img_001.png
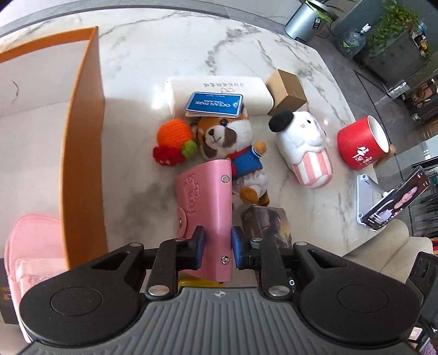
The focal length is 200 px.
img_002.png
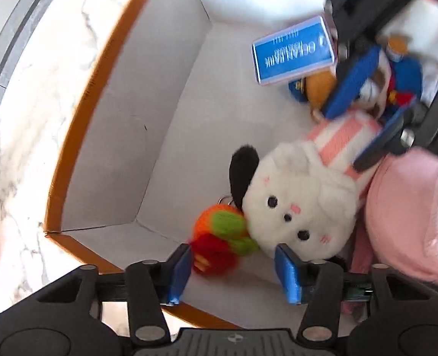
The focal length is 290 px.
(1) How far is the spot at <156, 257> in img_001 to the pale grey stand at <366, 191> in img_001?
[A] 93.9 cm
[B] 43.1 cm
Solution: [B]
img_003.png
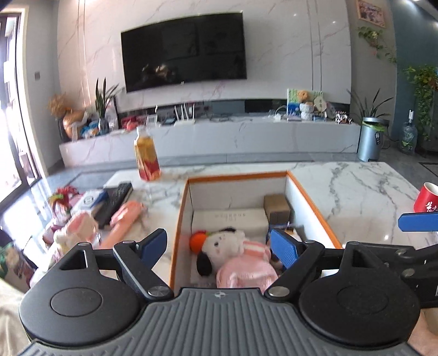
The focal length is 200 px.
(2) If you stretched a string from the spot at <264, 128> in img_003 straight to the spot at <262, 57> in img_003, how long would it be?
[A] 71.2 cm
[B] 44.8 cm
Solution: [A]
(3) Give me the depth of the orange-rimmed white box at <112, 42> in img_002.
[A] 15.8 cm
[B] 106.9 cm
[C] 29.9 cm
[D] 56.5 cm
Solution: [A]
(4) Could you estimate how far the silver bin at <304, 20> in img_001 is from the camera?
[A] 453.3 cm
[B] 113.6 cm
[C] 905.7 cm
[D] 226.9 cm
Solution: [B]
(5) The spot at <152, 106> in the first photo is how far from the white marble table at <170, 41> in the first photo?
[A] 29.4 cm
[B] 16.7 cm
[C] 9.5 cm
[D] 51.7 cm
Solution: [B]
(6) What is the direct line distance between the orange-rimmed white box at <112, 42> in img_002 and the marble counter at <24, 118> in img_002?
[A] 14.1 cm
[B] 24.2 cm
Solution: [B]
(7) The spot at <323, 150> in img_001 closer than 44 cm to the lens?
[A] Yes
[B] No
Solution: [A]
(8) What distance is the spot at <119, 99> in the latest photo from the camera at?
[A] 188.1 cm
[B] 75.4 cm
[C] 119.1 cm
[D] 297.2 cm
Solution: [A]
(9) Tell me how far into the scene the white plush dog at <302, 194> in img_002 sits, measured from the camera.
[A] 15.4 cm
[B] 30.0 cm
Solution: [A]
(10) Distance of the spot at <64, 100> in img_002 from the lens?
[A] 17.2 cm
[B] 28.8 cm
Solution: [B]
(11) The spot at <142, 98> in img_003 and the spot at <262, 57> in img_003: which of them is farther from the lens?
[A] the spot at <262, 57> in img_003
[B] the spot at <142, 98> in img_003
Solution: [B]
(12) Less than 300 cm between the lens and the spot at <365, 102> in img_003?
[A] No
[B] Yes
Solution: [B]
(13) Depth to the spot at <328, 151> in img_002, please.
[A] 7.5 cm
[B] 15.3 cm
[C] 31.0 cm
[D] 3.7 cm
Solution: [B]
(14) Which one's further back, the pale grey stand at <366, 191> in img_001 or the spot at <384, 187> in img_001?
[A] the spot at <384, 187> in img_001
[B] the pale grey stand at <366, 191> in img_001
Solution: [A]
